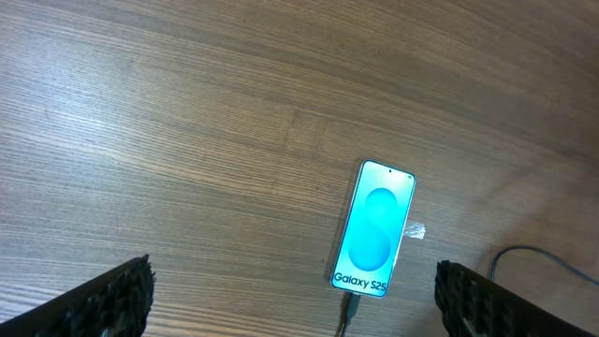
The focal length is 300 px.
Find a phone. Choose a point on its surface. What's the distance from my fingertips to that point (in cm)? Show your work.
Where the fingertips would meet: at (297, 276), depth ≈ 9.5 cm
Phone: at (381, 199), depth ≈ 34.4 cm
Ahead = object depth - fingertip depth = 34.4 - 9.5 = 24.9 cm
Right of the fingertips ≈ 9.3 cm
Down from the fingertips ≈ 0.1 cm
Distance = sqrt(ahead^2 + right^2 + down^2) = sqrt(24.9^2 + 9.3^2 + 0.1^2) = 26.6 cm
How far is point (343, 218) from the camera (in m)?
0.341
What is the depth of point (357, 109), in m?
0.348
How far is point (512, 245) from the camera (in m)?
0.398
